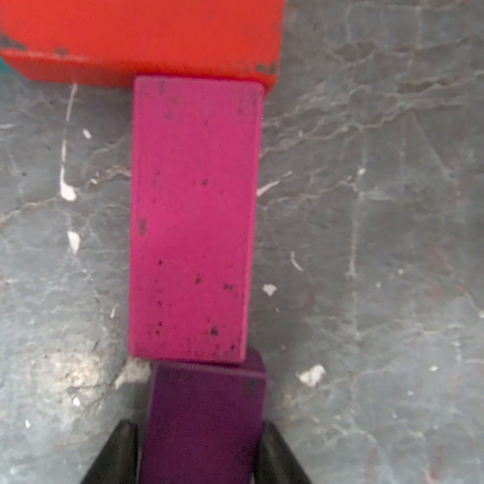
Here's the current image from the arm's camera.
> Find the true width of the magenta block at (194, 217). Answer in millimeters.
28 millimeters
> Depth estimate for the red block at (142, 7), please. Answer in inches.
2.7 inches
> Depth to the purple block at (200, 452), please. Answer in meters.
0.082 meters
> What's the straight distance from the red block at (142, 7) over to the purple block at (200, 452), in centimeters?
9.4 centimeters
